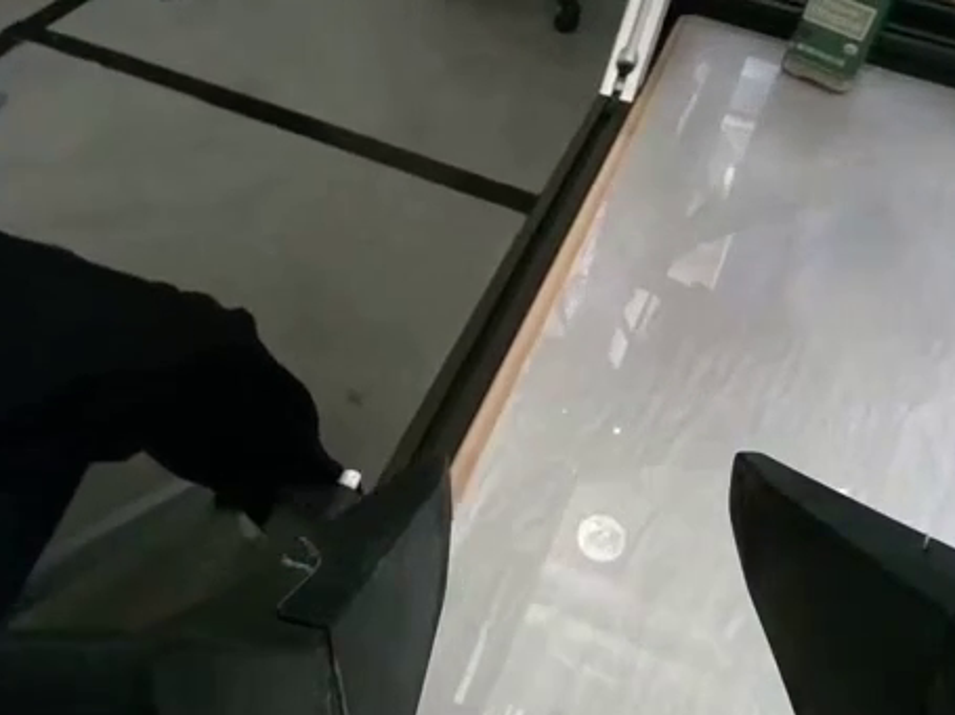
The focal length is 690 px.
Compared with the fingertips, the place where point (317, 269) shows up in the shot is higher.
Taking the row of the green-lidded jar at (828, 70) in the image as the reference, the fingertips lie below it.
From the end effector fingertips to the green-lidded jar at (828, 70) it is 14.7 inches.
